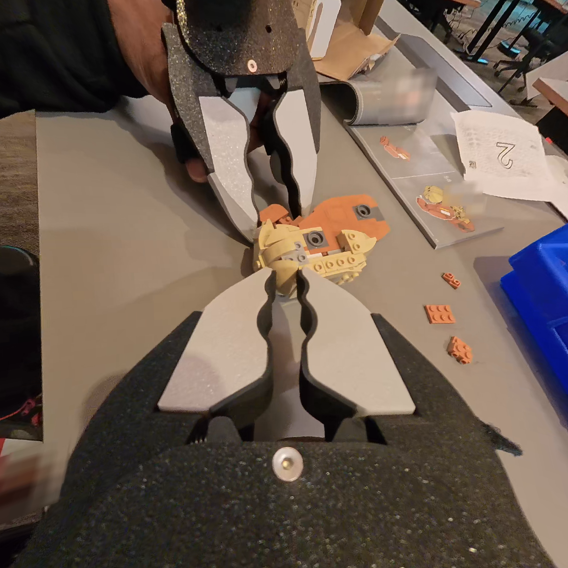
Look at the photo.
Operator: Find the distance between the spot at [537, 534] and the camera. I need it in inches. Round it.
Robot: ~6 inches
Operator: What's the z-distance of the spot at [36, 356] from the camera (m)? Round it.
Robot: ~0.20 meters
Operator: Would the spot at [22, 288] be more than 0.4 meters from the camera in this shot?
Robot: No
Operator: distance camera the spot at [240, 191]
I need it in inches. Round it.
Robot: ~7 inches
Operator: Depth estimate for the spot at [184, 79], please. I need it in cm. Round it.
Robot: ~14 centimeters
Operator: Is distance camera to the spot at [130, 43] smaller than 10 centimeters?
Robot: No
